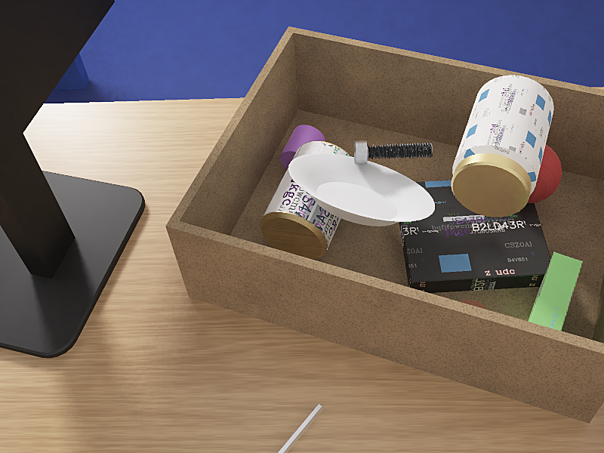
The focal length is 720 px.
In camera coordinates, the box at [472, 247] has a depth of 73.5 centimetres.
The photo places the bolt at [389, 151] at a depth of 74.2 centimetres.
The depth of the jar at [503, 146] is 63.2 centimetres.
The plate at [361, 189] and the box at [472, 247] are 12.7 centimetres apart.
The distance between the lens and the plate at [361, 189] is 73.3 centimetres.
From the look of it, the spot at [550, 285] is 65.0 centimetres from the camera.
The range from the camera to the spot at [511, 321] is 57.6 centimetres.
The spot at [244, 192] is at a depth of 79.5 centimetres.
